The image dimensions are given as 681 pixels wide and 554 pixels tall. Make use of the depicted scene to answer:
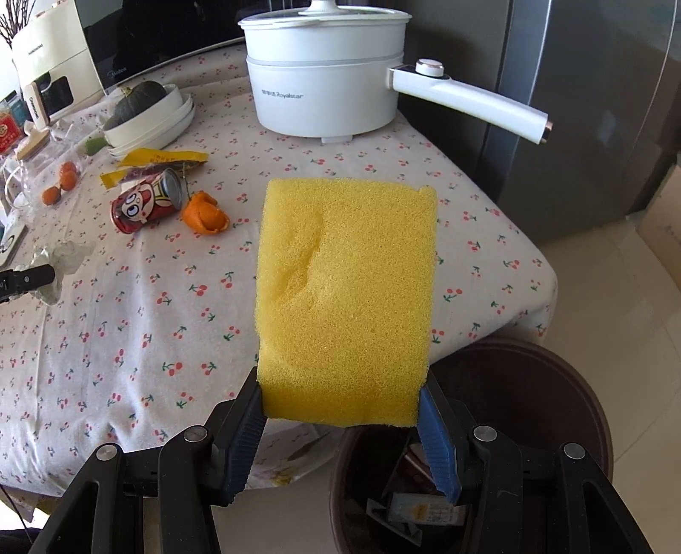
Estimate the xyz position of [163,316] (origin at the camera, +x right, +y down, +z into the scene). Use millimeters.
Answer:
(-145, 28, 214)

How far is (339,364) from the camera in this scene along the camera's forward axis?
101mm

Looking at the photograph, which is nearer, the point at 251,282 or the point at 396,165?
the point at 251,282

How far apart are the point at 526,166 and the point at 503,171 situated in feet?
0.141

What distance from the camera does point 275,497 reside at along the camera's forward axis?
407 mm

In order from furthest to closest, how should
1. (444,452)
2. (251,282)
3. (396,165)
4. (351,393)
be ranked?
(396,165) → (251,282) → (351,393) → (444,452)

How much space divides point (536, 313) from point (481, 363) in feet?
0.231

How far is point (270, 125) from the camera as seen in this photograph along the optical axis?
0.349 meters

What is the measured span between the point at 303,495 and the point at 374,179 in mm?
500

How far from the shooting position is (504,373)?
0.244 m

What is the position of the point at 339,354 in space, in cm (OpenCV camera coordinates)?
(0.0, 2.5, 10.1)

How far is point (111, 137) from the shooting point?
0.325 m

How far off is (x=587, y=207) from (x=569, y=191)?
137 millimetres

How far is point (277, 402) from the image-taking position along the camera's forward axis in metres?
0.103

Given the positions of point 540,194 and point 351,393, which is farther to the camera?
point 540,194

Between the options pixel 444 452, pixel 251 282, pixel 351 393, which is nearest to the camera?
pixel 444 452

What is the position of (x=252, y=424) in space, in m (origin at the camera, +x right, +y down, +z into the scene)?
(-0.029, 0.047, 0.088)

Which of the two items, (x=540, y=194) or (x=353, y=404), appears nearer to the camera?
(x=353, y=404)

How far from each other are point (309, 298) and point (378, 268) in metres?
0.026

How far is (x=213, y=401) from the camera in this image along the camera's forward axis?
0.178 meters

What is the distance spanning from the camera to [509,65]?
26.5cm

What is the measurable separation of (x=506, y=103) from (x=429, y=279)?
282mm

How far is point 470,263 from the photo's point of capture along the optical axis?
23.8 cm
